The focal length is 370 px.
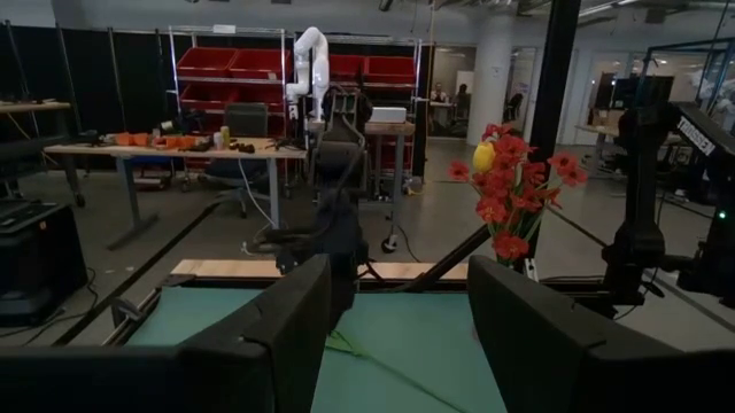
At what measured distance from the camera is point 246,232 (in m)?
3.308

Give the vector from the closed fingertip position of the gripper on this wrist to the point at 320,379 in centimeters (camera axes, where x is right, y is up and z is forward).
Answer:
(-8.5, -24.0, 45.7)

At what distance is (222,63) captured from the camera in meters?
3.964

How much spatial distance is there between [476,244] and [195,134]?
309.6cm

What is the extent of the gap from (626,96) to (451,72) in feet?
7.689

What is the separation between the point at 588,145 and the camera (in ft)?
18.076

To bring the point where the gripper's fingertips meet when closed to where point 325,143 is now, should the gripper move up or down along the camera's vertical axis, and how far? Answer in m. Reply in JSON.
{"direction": "up", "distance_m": 0.109}

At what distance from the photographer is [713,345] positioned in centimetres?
202.9

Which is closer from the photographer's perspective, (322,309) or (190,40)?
(322,309)

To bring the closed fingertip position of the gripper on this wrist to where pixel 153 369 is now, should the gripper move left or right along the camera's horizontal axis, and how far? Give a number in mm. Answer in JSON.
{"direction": "left", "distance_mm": 31}

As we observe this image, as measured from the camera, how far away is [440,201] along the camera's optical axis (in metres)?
4.268

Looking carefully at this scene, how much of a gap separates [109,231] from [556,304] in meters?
3.898

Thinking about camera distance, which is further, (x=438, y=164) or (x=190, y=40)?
(x=438, y=164)

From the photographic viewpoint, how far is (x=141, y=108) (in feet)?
13.715

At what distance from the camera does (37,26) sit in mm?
3958

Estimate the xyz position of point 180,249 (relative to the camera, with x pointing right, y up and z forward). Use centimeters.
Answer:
(-150.9, -31.6, 295.3)

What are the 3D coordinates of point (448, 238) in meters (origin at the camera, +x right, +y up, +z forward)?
(0.694, -0.249, 3.293)

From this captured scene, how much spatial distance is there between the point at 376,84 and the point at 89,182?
3.677 meters

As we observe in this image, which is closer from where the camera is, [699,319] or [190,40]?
[699,319]

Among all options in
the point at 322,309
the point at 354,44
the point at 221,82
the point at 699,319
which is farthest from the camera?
the point at 354,44

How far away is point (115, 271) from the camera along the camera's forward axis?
2588 mm

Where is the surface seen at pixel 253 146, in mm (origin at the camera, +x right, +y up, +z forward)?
(-941, 514, 2994)

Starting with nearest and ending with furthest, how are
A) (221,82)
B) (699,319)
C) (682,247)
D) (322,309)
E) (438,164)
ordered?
(322,309), (699,319), (682,247), (221,82), (438,164)

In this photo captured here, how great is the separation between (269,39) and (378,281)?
4089 mm

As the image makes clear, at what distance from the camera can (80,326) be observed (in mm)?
2010

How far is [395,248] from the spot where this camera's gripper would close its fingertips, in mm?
3018

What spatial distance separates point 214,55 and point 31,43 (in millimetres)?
1898
